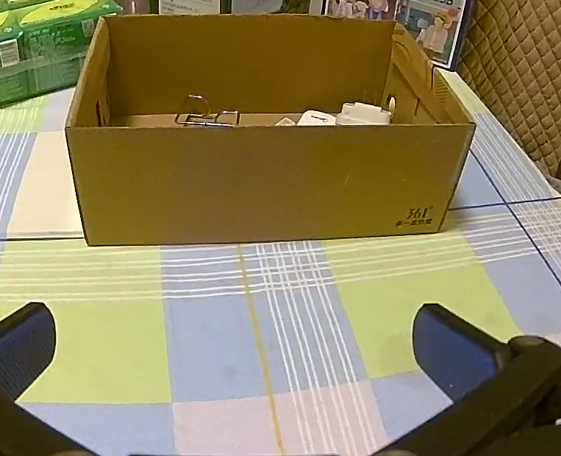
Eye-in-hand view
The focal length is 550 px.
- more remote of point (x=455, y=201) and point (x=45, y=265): point (x=455, y=201)
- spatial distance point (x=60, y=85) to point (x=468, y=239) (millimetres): 515
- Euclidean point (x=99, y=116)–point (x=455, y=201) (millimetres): 375
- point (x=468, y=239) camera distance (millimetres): 525
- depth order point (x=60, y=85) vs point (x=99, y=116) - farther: point (x=60, y=85)
